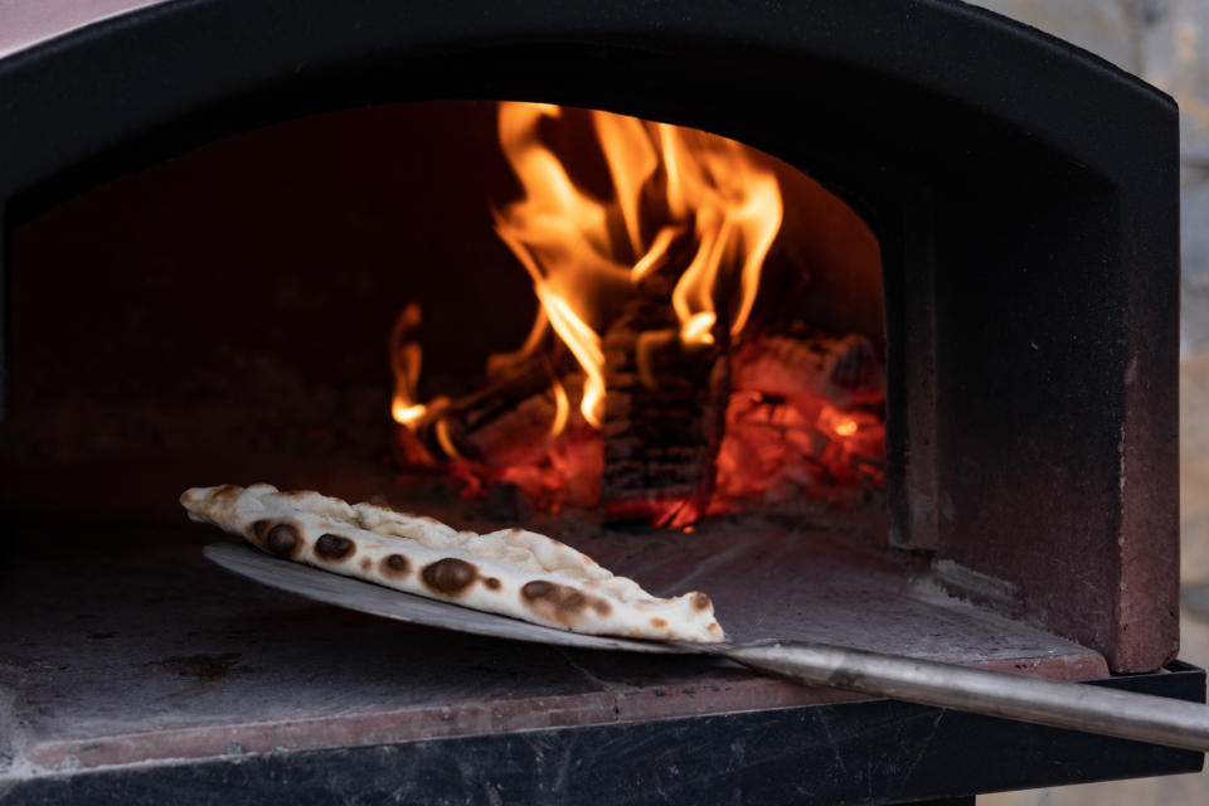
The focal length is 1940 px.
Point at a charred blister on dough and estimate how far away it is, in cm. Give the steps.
Pixel: (559, 602)
Opposite edges: (520, 593), (608, 611)
Apparent size = √((608 − 520)² + (611 − 593)²) = 90 px
Real size ≈ 4.3 cm
Distance = focal length × real size / apparent size = 1940 × 4.3 / 90 = 92.7 cm
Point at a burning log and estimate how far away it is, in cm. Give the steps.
Pixel: (660, 416)
Opposite edges: (655, 277), (660, 524)
Apparent size = √((660 − 655)² + (524 − 277)²) = 247 px
Real size ≈ 16.7 cm
Distance = focal length × real size / apparent size = 1940 × 16.7 / 247 = 131.2 cm
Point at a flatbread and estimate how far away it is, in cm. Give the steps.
Pixel: (452, 563)
Opposite edges: (180, 499), (720, 627)
Apparent size = √((720 − 180)² + (627 − 499)²) = 555 px
Real size ≈ 27.5 cm
Distance = focal length × real size / apparent size = 1940 × 27.5 / 555 = 96.1 cm
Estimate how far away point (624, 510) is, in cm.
129.3
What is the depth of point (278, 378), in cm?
164.1
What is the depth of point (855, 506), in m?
1.325
